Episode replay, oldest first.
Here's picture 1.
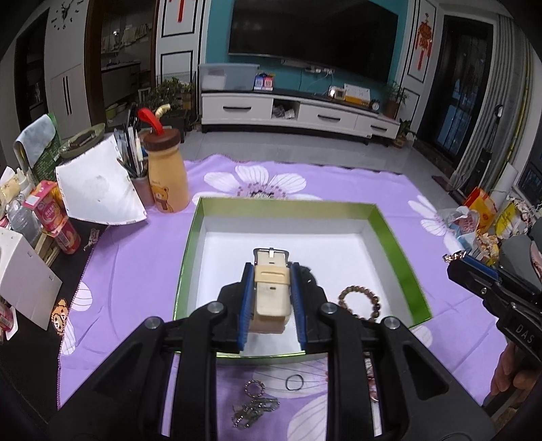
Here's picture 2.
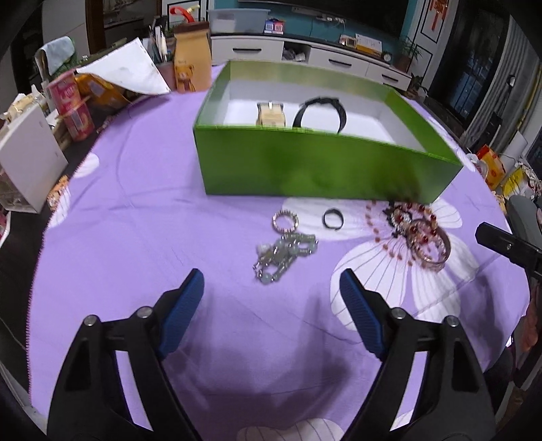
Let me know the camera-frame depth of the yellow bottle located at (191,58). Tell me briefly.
Roughly 0.26m from the viewpoint.
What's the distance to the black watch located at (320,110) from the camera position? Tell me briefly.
Its depth is about 0.31m.
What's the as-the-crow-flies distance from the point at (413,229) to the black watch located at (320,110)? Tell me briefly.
approx 0.23m
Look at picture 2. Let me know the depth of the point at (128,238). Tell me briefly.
Approximately 0.15m.
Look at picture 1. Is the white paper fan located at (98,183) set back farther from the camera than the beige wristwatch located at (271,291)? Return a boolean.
true
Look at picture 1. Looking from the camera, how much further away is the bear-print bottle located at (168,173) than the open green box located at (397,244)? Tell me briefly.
by 0.05m
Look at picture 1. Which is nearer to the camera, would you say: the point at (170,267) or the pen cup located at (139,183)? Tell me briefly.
That's the point at (170,267).
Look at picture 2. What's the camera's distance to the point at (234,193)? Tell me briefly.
I'd estimate 0.18m.
